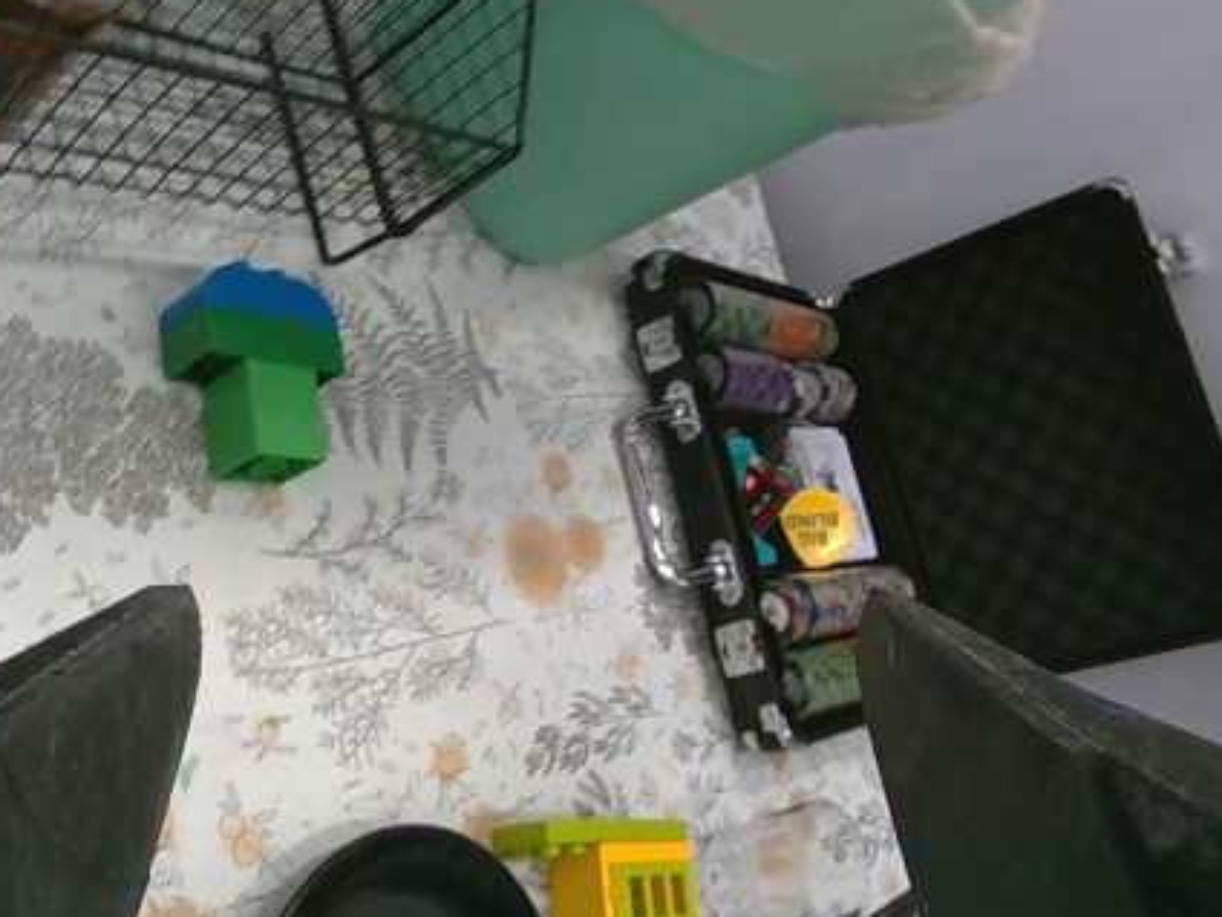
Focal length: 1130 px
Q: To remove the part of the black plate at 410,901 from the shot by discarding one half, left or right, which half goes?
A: left
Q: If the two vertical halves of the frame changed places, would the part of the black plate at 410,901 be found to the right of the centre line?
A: yes
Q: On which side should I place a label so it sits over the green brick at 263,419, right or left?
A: left
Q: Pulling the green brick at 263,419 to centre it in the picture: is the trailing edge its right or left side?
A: left
